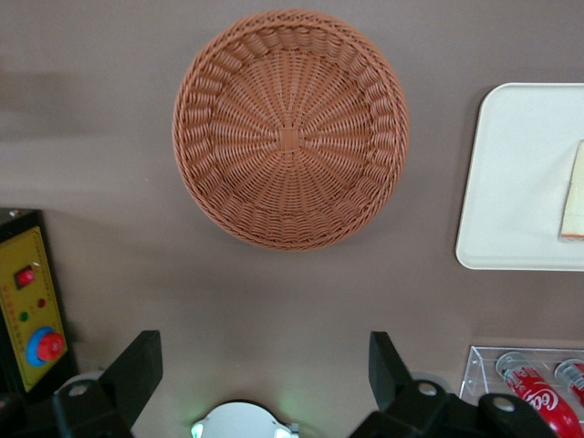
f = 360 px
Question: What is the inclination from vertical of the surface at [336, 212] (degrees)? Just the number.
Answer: 43

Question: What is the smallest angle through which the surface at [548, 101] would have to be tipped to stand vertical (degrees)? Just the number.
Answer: 90

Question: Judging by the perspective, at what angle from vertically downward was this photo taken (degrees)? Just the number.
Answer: 19

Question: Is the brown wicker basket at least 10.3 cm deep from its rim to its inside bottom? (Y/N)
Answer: N

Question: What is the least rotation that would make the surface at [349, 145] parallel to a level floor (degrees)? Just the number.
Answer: 4

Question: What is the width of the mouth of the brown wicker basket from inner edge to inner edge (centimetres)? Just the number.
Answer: 27.4

